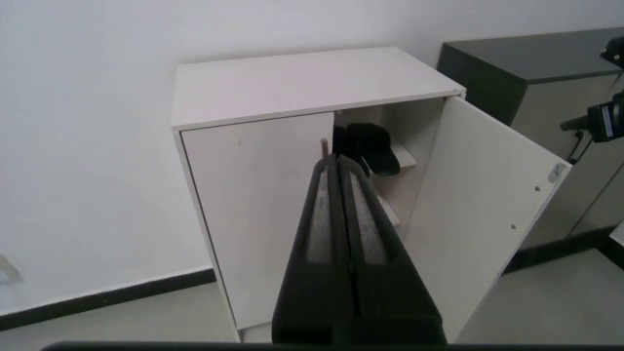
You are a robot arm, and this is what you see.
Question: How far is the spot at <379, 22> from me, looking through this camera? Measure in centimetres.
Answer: The depth is 70.0cm.

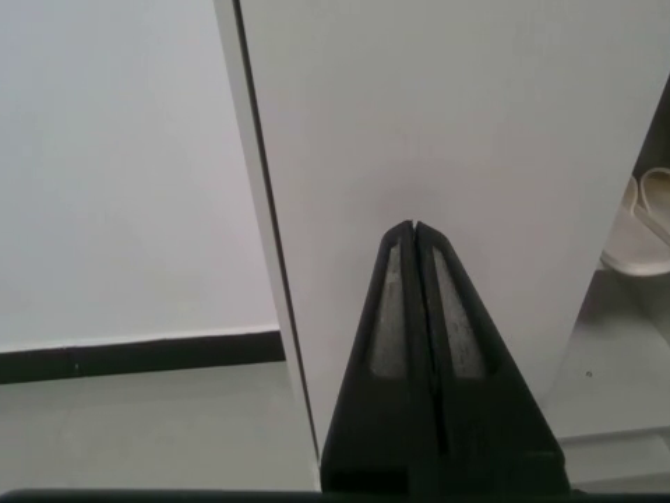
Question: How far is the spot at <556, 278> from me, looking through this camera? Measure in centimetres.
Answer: The depth is 33.0cm.

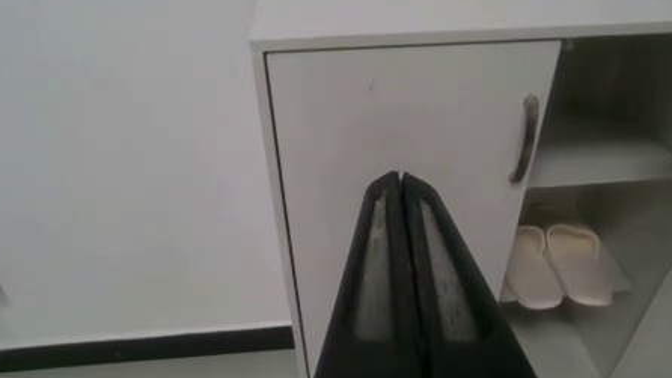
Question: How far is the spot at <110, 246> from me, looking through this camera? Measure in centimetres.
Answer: The depth is 81.5cm.

